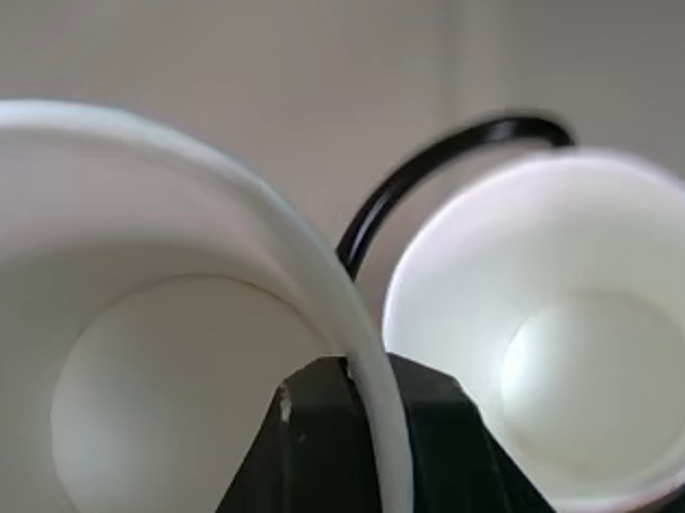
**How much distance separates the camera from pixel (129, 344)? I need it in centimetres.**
13.2 cm

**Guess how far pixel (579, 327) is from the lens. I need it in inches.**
10.1 in

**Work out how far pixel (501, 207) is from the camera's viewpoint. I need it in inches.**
9.3 in

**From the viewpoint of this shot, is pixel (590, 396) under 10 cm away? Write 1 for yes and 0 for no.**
0

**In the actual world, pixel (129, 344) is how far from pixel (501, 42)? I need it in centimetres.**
21.7 cm

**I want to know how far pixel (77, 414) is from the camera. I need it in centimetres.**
13.4 cm

